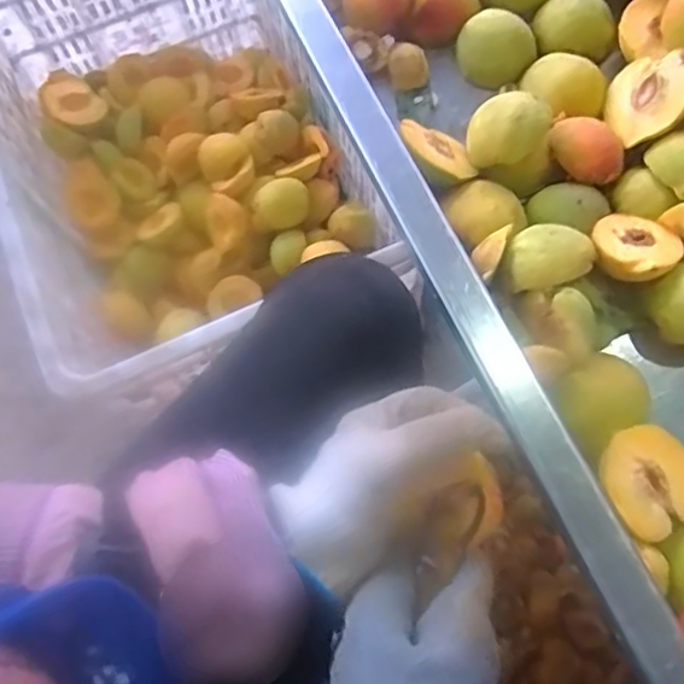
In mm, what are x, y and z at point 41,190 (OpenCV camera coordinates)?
(-336, -171, 776)

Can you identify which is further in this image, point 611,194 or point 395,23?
point 395,23

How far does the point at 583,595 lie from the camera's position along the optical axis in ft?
2.123

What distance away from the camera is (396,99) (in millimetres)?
489

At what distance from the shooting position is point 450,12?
1.628 feet

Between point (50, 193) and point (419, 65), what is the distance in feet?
1.668

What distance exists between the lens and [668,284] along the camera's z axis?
0.398 meters

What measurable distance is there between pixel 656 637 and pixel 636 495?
0.219 feet

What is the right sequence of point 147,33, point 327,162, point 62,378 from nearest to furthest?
point 62,378 → point 327,162 → point 147,33

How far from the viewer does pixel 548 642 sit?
2.031 feet

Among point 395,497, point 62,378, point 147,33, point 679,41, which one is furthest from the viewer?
point 147,33

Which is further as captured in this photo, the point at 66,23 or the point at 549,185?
the point at 66,23

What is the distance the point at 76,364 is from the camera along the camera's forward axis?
0.595 meters

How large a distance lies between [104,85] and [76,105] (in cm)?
6.3

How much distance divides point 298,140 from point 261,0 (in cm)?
26.0

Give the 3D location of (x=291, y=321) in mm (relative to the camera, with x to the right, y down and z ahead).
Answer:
(-28, -12, 386)

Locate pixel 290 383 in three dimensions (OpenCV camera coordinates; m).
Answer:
(-0.029, 0.023, 0.396)

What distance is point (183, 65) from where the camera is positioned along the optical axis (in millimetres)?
924

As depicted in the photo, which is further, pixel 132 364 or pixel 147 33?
pixel 147 33

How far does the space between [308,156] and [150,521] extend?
1.998ft

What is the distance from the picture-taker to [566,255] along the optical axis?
0.385 m

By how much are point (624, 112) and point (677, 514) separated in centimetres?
25.7

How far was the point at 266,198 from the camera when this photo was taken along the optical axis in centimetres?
81.0
